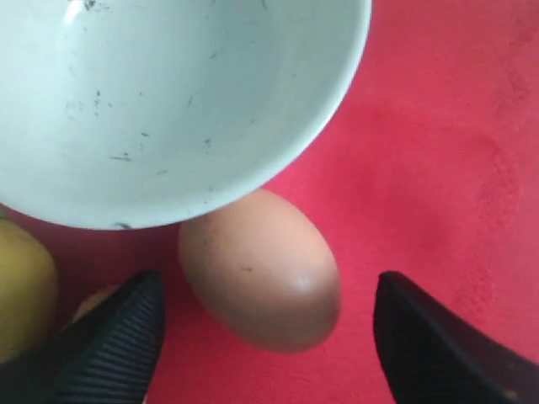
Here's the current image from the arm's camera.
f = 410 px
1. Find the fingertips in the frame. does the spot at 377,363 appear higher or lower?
The spot at 377,363 is lower in the frame.
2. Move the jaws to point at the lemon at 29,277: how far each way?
Move 6.9 cm to the left and 0.8 cm up to align with the lemon at 29,277.
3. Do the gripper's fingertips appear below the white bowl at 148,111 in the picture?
Yes.
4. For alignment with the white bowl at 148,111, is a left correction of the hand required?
yes
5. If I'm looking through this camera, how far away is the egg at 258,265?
The egg at 258,265 sits about 11.2 cm away.
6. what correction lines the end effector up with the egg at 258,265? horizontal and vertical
Move 0.4 cm to the left and 1.4 cm up to align with the egg at 258,265.
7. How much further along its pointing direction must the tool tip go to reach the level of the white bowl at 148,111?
Around 5.2 cm to go.
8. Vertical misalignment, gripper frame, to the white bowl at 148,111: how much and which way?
Moving 4.6 cm up aligns it.
